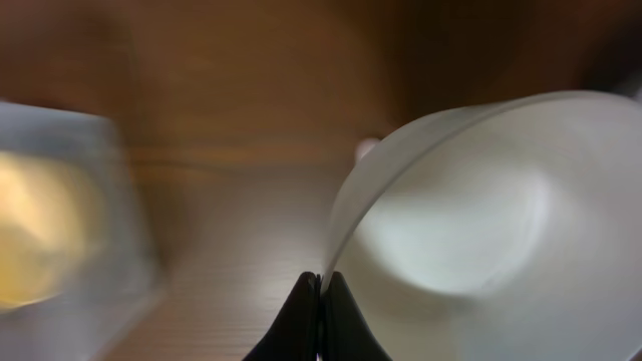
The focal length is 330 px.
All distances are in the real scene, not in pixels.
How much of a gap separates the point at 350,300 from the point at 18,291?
0.307m

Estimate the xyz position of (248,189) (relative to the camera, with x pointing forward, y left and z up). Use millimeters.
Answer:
(250, 54, -8)

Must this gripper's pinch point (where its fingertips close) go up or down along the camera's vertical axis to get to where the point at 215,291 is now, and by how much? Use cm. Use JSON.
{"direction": "down", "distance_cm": 5.9}

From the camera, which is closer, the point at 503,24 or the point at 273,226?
the point at 503,24

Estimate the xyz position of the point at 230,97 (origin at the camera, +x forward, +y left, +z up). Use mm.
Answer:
(239, 65, 60)

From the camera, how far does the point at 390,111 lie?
226 millimetres

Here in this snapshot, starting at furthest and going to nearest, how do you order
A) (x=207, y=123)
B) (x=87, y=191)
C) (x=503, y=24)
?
1. (x=87, y=191)
2. (x=207, y=123)
3. (x=503, y=24)

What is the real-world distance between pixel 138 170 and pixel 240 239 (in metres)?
0.098

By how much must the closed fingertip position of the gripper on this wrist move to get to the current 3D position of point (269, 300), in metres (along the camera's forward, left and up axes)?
(0.170, 0.039, -0.064)

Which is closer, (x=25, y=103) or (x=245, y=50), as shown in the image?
(x=245, y=50)

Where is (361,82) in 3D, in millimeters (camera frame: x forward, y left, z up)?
(225, -30, 67)

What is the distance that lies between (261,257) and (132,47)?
0.187m

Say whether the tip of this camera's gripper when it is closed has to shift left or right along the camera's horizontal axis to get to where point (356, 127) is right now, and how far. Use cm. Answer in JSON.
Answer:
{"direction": "right", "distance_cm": 2.7}

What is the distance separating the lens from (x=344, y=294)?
0.081 metres

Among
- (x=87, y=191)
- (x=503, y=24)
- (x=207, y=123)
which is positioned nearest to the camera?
(x=503, y=24)

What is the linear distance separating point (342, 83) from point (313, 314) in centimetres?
18.1

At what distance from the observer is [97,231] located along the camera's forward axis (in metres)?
0.276

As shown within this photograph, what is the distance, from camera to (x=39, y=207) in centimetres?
27.6

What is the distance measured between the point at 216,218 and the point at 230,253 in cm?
3.1

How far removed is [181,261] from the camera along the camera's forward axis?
0.885ft

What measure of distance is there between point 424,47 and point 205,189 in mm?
190

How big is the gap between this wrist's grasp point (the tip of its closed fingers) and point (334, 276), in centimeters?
1.0

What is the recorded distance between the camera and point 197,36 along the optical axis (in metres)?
0.234

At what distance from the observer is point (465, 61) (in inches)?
8.40

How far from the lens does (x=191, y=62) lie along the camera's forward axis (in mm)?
239

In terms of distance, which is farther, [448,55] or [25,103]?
[25,103]

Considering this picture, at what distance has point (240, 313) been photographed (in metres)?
0.271
